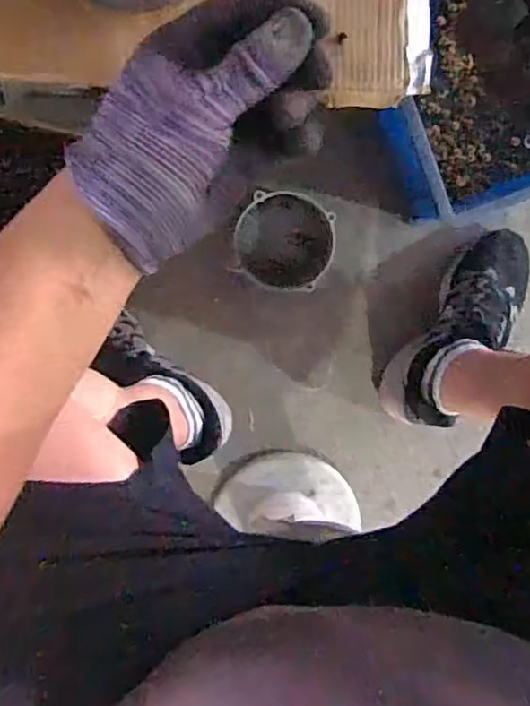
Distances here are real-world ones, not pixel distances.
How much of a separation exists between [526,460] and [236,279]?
442 mm

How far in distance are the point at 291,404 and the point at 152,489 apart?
1.278 feet

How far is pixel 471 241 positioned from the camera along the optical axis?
0.784m

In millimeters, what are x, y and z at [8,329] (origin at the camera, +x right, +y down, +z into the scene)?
(-113, -13, 271)

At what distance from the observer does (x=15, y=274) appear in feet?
0.879

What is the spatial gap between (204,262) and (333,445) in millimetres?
305

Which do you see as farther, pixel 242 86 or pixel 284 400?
pixel 284 400

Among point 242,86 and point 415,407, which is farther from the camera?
point 415,407

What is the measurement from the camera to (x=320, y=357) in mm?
825

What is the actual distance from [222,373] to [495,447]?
422 mm

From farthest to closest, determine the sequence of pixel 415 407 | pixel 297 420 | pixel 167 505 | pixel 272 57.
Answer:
1. pixel 297 420
2. pixel 415 407
3. pixel 167 505
4. pixel 272 57

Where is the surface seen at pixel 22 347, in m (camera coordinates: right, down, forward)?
(-0.108, -0.005, 0.277)

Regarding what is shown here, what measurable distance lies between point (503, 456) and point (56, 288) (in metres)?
0.380

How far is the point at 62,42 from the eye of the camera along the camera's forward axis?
20.46 inches

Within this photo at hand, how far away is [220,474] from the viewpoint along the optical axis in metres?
0.845

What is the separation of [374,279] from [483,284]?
14.4 cm

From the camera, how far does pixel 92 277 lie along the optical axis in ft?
0.933

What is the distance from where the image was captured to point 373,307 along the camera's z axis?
2.729 ft

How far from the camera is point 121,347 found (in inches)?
28.48

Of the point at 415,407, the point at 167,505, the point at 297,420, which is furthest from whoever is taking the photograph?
the point at 297,420

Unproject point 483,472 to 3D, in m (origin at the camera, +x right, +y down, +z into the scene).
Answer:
(0.178, 0.091, 0.510)

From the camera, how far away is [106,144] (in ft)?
0.837

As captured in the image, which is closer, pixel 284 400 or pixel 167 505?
pixel 167 505
